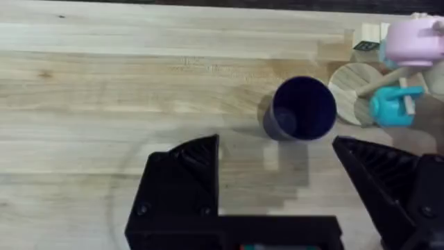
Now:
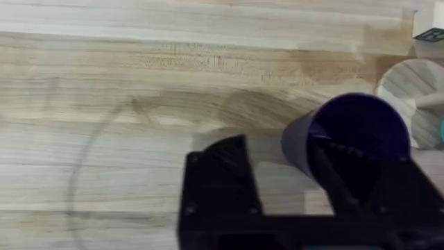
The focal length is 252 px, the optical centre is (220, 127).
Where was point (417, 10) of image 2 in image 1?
[354, 30]
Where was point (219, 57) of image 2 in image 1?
[216, 65]
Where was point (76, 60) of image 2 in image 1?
[118, 70]
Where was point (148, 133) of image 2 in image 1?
[167, 118]
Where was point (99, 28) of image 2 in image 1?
[133, 49]
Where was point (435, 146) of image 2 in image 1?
[373, 124]
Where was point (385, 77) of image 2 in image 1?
[333, 76]
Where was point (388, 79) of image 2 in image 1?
[336, 77]
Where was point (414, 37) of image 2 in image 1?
[353, 48]
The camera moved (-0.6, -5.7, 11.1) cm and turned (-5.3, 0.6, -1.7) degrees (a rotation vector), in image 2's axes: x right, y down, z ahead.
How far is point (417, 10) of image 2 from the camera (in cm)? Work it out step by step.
Same point in image 1: (354, 30)
Lens distortion: small
Corrected for the turn = (354, 30) rotated by (5.3, -0.6, 1.7) degrees = (359, 7)
Disparity in x = 359 - 417 = -58 px
Pixels from centre = 359 - 220 = 139 px
Depth = (focal length * move right - pixels from centre * move ahead) / disparity = (252 * (-0.6) - 139 * 11.1) / (-58) = (-151.2 - 1542.9) / (-58) = -1694.1 / (-58) = 29.2 cm
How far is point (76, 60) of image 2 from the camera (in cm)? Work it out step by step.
Same point in image 1: (118, 70)
Lens distortion: small
Corrected for the turn = (118, 70) rotated by (5.3, -0.6, 1.7) degrees = (114, 41)
Disparity in x = 114 - 76 = 38 px
Pixels from centre = 114 - 220 = -106 px
Depth = (focal length * move right - pixels from centre * move ahead) / disparity = (252 * (-0.6) - (-106) * 11.1) / 38 = (-151.2 - (-1176.6)) / 38 = 1025.4 / 38 = 27.0 cm
